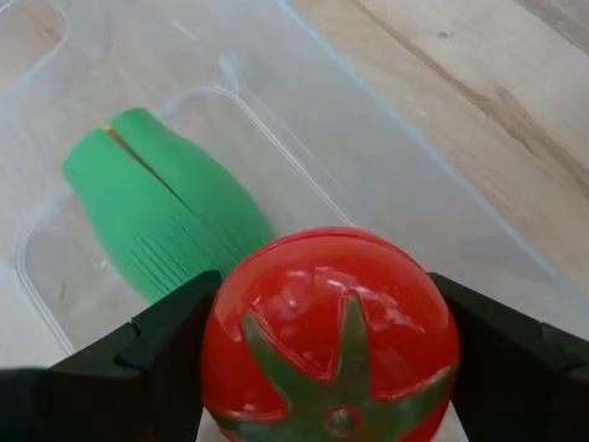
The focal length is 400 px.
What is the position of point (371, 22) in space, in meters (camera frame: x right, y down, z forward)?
(0.033, -0.086, 0.172)

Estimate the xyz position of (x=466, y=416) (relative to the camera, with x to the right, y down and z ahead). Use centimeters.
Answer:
(3.8, 4.3, 8.6)

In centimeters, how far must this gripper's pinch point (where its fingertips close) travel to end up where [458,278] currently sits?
6.5

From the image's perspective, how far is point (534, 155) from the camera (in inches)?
6.09

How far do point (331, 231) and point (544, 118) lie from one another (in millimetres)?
126

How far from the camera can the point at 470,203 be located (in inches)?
6.05

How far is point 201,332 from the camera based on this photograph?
0.269ft

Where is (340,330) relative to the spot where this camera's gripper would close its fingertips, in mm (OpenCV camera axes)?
(-2, -2, -43)

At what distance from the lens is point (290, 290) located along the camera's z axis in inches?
2.75

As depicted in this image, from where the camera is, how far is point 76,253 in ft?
0.540

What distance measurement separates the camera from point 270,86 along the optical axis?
171 mm

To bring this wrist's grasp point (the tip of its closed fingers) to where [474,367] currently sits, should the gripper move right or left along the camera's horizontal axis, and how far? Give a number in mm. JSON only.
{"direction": "right", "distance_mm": 28}

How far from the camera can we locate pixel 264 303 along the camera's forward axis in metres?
0.070

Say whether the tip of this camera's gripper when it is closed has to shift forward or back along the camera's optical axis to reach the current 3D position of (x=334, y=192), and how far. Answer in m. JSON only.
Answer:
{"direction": "forward", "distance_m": 0.050}

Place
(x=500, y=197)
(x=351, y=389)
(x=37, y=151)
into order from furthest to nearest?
(x=37, y=151), (x=500, y=197), (x=351, y=389)

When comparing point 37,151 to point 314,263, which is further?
point 37,151

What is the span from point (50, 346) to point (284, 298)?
0.449 ft

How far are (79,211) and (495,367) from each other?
0.535ft

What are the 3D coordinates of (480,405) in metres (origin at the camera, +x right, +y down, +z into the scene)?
(0.038, 0.038, 0.080)

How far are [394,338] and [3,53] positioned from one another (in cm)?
22.0

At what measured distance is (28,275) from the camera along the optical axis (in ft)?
0.541

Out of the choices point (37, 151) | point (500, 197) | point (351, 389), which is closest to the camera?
point (351, 389)

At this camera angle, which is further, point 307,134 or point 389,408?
point 307,134

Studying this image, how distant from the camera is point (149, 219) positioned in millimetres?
114

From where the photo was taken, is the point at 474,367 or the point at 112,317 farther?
the point at 112,317

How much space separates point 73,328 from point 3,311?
0.033 meters
